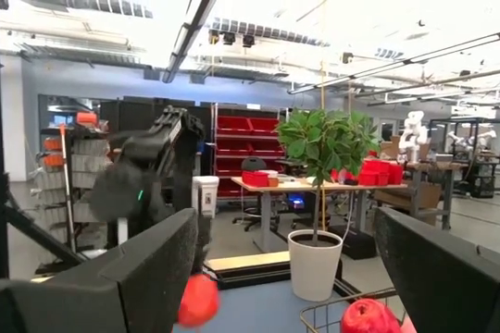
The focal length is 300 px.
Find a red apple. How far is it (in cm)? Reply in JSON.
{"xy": [368, 317], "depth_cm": 40.6}
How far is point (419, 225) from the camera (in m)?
0.09
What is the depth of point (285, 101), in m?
5.38
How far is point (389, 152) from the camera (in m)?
3.52
